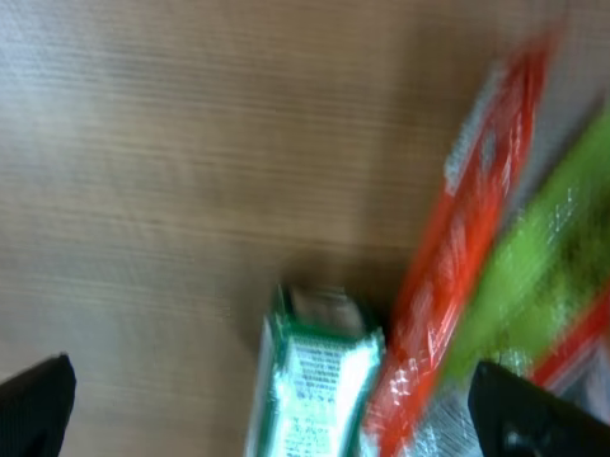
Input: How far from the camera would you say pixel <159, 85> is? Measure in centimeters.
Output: ~12.2 centimeters
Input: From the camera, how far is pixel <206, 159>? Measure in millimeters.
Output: ~129 millimeters
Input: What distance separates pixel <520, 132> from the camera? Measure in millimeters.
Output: ~128 millimeters
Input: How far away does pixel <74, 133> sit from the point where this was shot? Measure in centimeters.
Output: ~12.5 centimeters
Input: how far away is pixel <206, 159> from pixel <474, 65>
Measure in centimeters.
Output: ~8.6 centimeters
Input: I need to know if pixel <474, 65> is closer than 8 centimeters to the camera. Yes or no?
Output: no
